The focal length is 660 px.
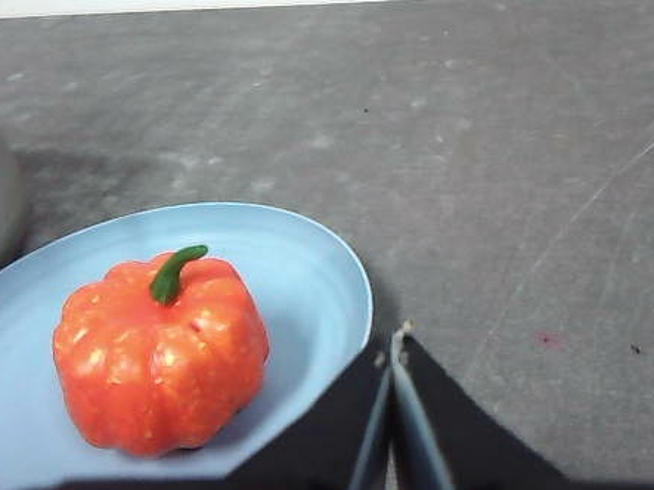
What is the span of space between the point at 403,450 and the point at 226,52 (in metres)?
0.601

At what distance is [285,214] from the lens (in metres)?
0.357

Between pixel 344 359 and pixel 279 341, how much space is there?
3.7 centimetres

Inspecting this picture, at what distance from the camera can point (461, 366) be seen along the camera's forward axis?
0.930 ft

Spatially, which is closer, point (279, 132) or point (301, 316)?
point (301, 316)

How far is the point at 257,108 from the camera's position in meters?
0.537

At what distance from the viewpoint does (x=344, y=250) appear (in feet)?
1.064

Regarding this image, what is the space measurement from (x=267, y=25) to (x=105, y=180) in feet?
1.043

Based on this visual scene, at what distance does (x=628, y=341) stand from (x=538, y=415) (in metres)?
0.057

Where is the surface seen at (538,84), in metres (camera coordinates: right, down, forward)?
(0.163, -0.124, 0.499)

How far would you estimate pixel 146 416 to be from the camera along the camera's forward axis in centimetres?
23.9

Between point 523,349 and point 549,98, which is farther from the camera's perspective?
point 549,98

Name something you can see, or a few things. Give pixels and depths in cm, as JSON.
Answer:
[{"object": "pumpkin", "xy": [161, 354], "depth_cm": 23.8}, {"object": "plate", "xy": [300, 270], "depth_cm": 34.2}]

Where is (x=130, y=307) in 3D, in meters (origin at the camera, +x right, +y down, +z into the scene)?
(-0.072, 0.023, 0.256)

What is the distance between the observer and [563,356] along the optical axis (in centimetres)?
27.8

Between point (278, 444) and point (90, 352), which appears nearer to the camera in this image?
point (278, 444)

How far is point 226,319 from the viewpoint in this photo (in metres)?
0.250

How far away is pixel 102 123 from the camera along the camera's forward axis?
55.3 cm
